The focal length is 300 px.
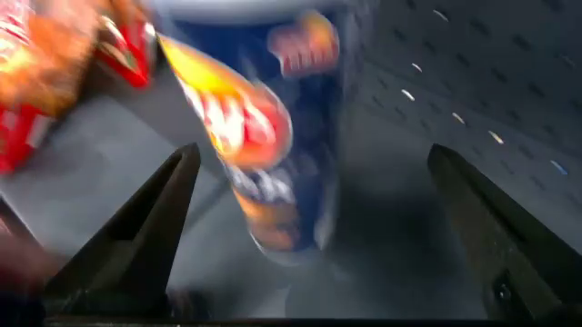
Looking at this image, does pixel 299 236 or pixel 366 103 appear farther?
pixel 366 103

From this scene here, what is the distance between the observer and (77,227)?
0.792 feet

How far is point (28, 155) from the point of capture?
0.281 metres

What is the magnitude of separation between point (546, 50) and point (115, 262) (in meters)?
0.236

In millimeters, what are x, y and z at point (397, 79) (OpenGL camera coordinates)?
(91, 73, -255)

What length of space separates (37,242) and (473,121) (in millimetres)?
359

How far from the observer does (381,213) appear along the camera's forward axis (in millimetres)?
237

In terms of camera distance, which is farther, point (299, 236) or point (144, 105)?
point (144, 105)

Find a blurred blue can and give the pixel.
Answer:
(255, 155)

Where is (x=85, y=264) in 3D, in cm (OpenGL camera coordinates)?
(-4.6, -2.2, -6.8)

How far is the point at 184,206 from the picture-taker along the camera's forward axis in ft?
0.342

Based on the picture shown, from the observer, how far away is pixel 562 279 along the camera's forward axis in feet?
0.218

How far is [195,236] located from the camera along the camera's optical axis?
0.232m

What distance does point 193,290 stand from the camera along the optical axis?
0.693 ft

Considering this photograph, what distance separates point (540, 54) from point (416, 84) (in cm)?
8.2

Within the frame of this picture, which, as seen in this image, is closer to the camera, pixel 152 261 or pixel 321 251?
pixel 152 261

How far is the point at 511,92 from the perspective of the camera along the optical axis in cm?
20.5

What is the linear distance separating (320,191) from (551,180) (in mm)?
206
